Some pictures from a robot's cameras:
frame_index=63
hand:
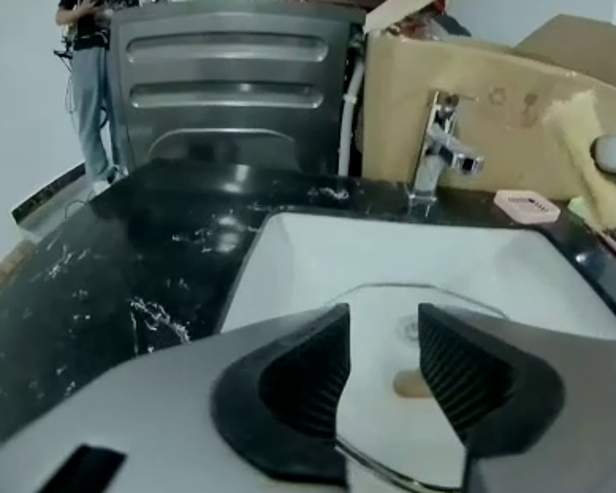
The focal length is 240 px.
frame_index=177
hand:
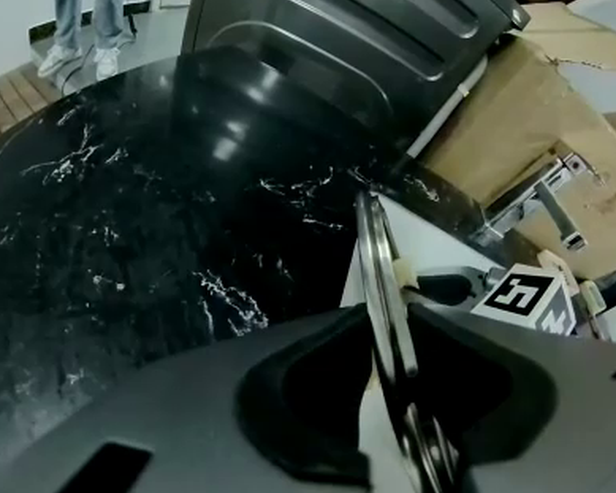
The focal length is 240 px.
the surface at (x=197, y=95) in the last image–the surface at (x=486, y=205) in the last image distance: 42.9 centimetres.
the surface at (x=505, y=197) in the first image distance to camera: 31.8 centimetres.
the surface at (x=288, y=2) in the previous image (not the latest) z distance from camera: 29.9 centimetres.
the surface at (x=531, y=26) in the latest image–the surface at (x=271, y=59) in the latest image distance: 53.1 centimetres.
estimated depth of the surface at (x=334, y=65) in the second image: 33.3 centimetres.
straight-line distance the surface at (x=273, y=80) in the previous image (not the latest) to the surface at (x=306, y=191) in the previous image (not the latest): 24.4 centimetres.
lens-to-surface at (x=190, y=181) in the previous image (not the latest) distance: 37.1 centimetres.
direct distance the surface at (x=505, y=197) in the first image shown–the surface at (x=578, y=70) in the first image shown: 44.7 centimetres.
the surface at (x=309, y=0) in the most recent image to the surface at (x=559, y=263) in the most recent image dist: 68.6 centimetres.
